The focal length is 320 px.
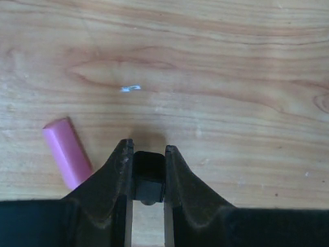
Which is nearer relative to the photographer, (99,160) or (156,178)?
(156,178)

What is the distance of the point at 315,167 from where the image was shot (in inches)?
7.08

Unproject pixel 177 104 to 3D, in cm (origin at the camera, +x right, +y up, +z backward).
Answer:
(0.6, 1.0, -15.5)

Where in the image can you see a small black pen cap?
[146, 184]

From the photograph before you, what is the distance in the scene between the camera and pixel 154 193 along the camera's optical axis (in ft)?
0.427

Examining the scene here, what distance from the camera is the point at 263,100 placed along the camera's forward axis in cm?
16.5

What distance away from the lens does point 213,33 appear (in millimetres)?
152

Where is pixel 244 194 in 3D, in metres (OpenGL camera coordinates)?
(0.043, -0.038, -0.173)

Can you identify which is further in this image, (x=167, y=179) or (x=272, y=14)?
(x=272, y=14)

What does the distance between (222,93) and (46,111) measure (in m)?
0.084

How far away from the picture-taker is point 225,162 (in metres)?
0.167

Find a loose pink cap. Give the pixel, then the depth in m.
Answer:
[67,152], 0.139 m

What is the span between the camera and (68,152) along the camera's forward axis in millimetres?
139

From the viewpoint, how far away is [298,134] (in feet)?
0.568

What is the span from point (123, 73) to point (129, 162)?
0.157ft

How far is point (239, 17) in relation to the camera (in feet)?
0.504

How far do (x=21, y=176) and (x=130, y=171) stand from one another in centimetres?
6.5

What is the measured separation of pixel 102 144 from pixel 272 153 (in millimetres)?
90
